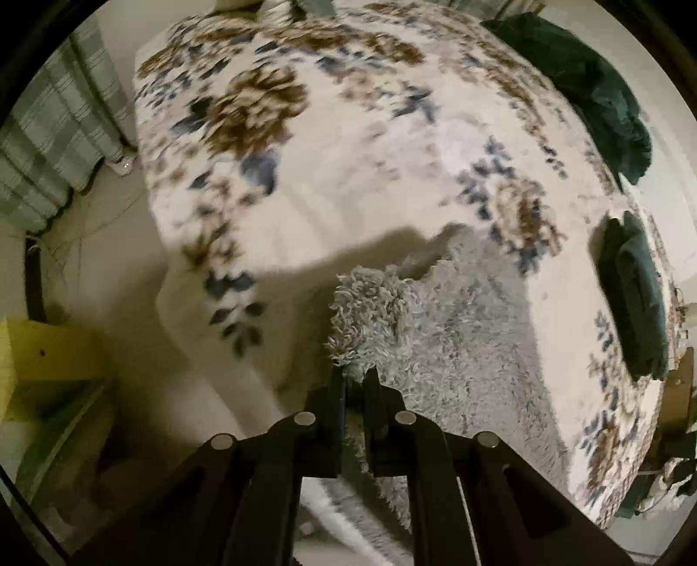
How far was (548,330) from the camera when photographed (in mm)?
228

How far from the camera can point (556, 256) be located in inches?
10.06

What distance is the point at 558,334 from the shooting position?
22.8cm
